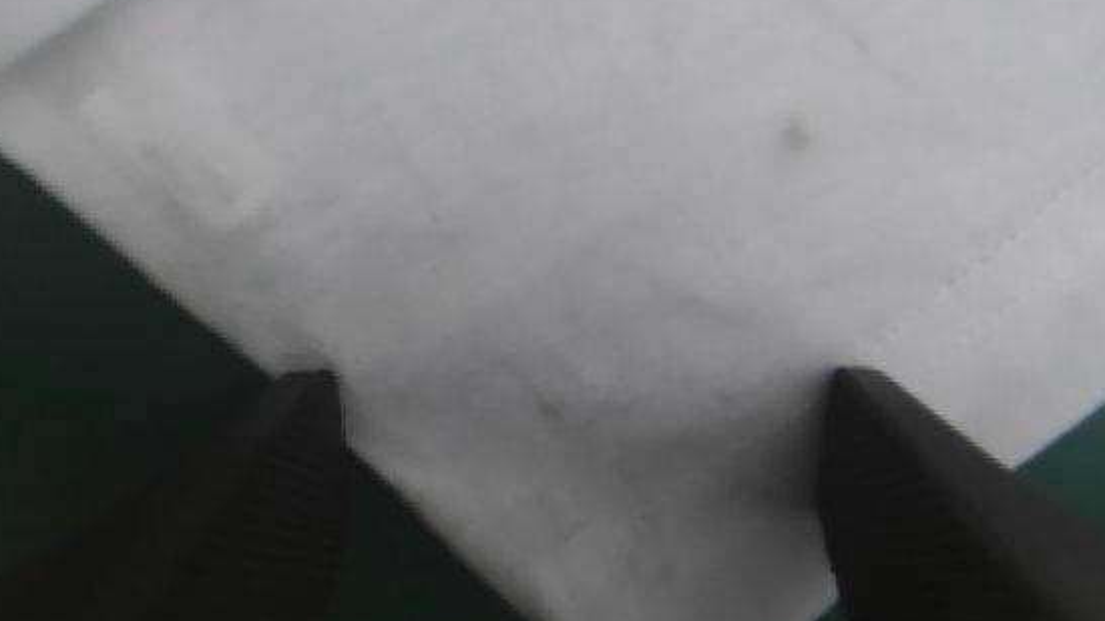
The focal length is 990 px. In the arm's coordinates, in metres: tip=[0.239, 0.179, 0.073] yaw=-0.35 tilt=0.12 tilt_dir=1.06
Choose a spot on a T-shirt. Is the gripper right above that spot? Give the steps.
T-shirt: pixel (623, 246)
Going straight down, the gripper lands at: (573, 441)
Error right in the picture ≈ 0.006 m
Error up in the picture ≈ 0.025 m
Picture right, in the arm's axes = (cos(yaw), sin(yaw)) = (cos(-0.35), sin(-0.35)) = (0.939, -0.343)
Picture up, in the arm's axes = (-sin(yaw), cos(yaw)) = (0.343, 0.939)
Move = error right × picture right + error up × picture up = 0.006 × (0.939, -0.343) + 0.025 × (0.343, 0.939) = (0.014, 0.021) m
Target = tip + move = (0.239, 0.179) + (0.014, 0.021) = (0.253, 0.200) m
Distance to move = √(0.014² + 0.021²) = 0.025 m
Lined up (within 0.02 m)? 0.025 ≥ 0.02, so no
